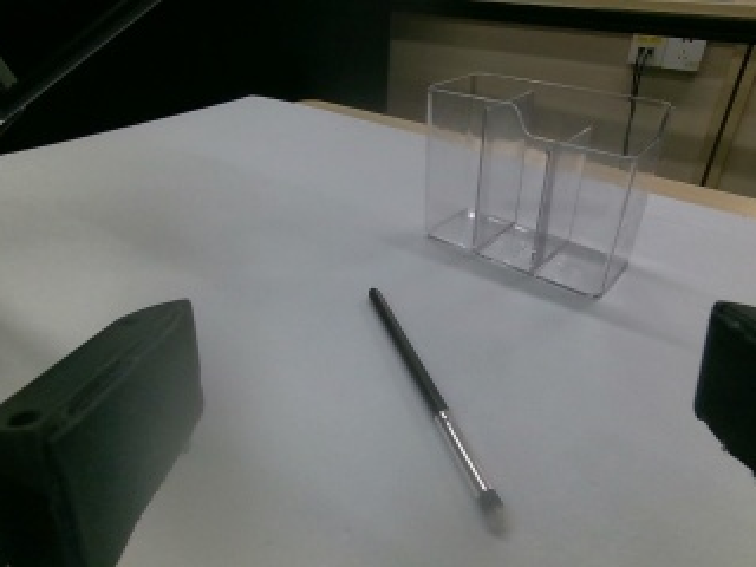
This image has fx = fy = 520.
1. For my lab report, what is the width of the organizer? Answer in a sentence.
I'd put it at 12.9 cm.
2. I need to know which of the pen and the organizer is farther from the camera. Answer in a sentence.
The organizer is more distant.
